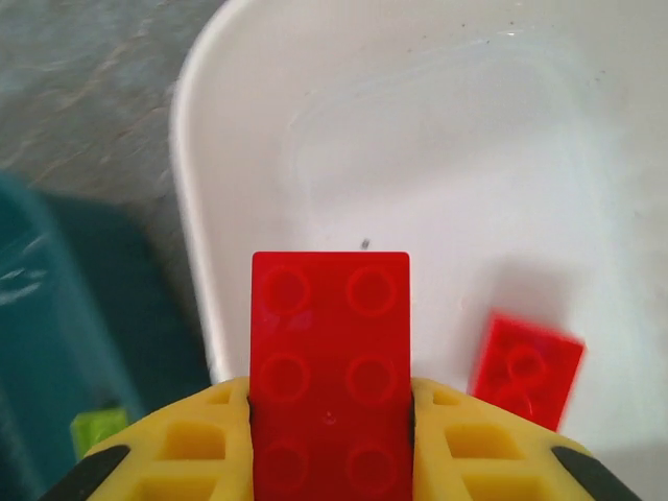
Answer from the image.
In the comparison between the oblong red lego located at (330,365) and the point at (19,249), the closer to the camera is the oblong red lego located at (330,365).
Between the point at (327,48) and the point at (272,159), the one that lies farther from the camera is the point at (272,159).
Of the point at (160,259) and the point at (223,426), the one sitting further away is the point at (160,259).
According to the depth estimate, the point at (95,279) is 6.2 inches from the camera.
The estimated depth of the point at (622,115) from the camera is 6.3 inches.
